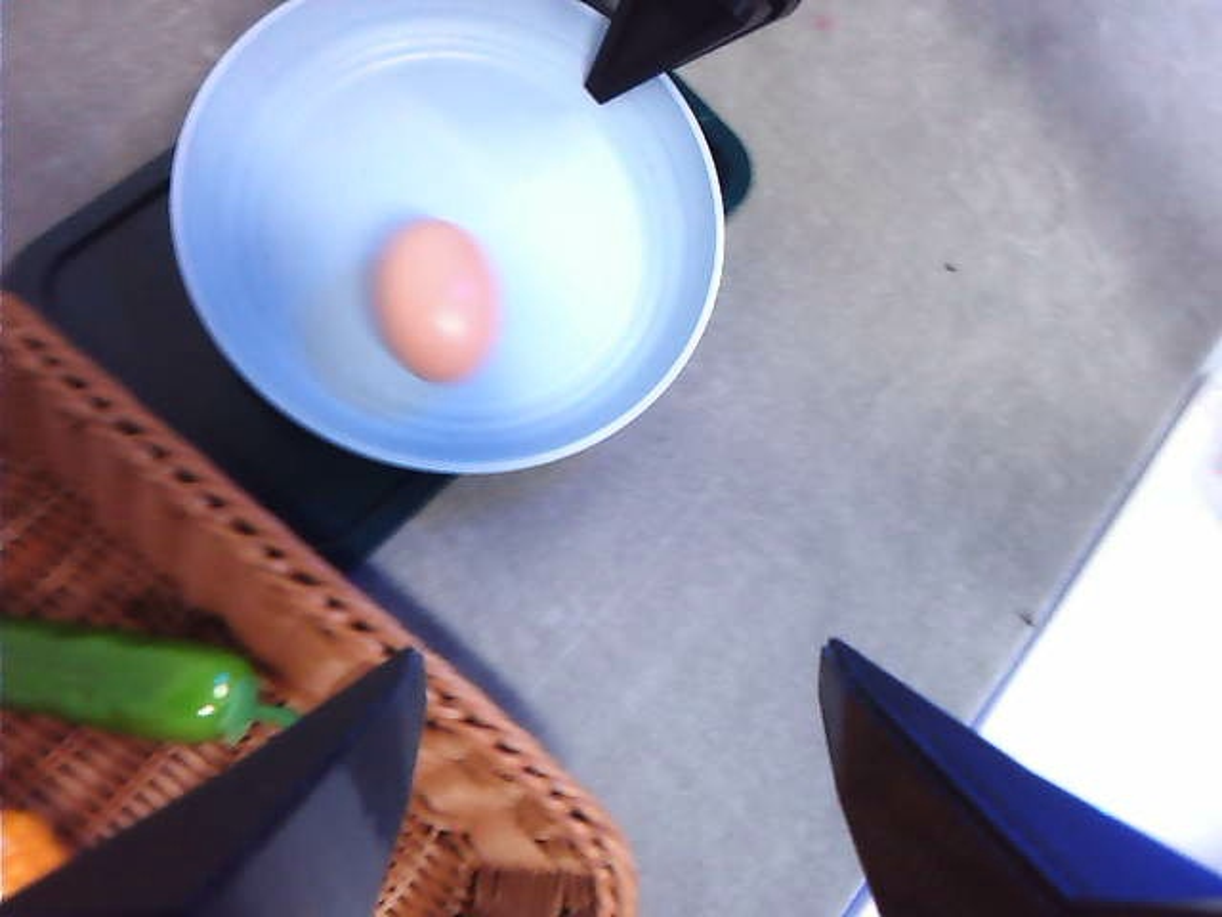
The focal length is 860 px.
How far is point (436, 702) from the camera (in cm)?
25.7
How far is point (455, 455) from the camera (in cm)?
30.9
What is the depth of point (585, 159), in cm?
37.3
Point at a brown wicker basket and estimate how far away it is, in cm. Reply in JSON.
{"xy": [125, 533], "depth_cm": 28.9}
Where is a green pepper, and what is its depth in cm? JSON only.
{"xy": [107, 679], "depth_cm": 25.7}
